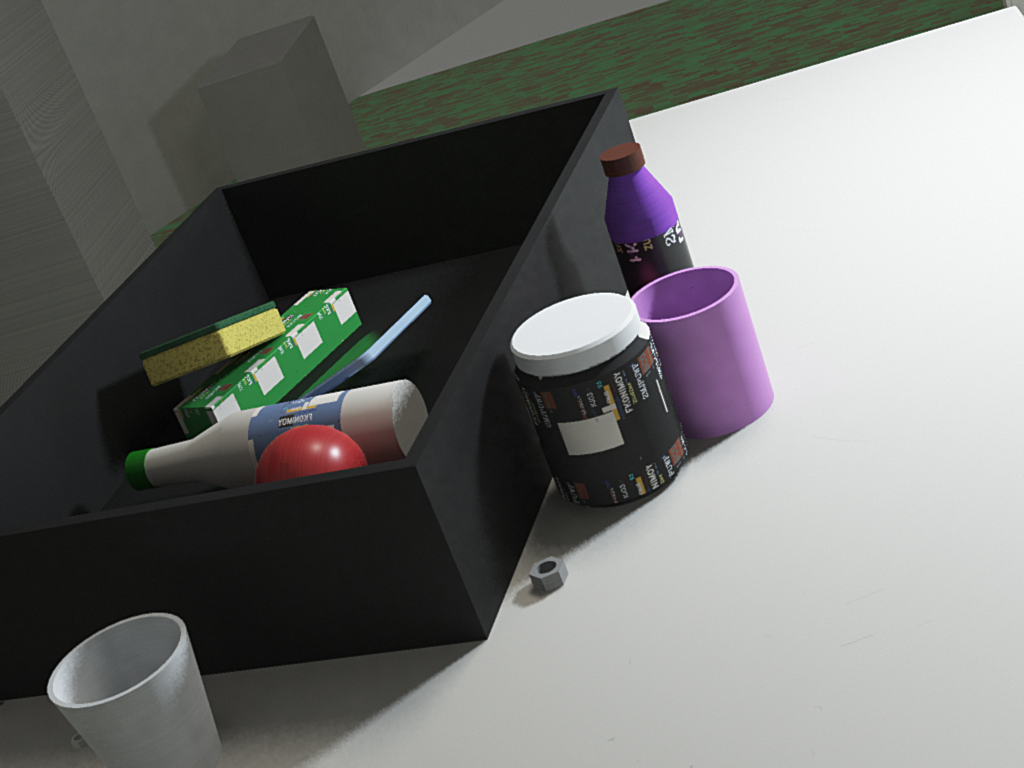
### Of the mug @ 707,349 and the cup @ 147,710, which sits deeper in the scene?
The mug.

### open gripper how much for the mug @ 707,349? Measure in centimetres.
Around 6.5 centimeters.

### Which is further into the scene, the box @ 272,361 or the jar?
The box.

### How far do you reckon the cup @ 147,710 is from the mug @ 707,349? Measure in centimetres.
Around 40.5 centimeters.

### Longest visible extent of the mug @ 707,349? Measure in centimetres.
Around 11.4 centimeters.

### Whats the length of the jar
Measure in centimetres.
Around 13.3 centimeters.

